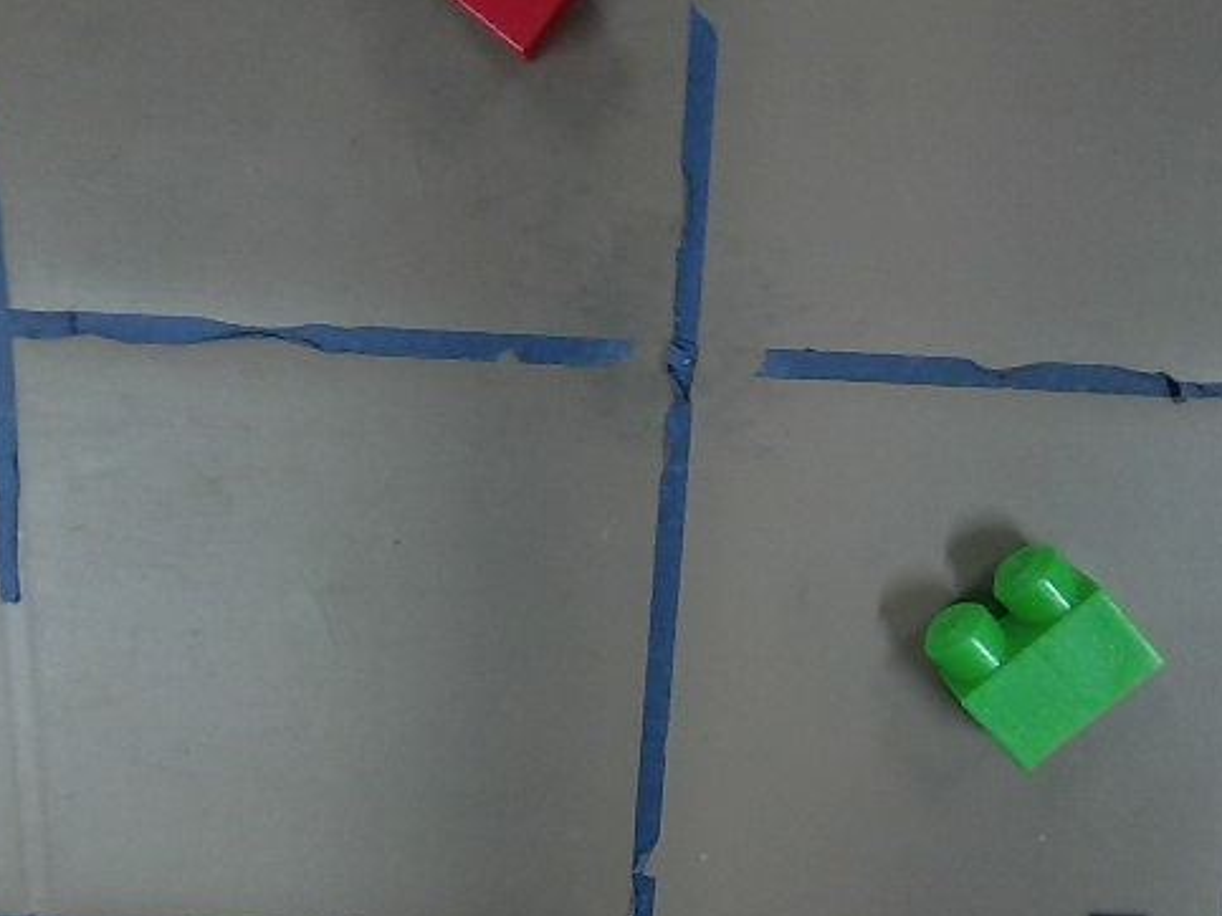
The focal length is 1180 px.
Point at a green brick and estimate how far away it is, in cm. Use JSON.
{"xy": [1036, 669], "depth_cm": 40.9}
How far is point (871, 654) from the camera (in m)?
0.442
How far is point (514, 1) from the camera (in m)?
0.350
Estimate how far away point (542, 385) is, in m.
0.413
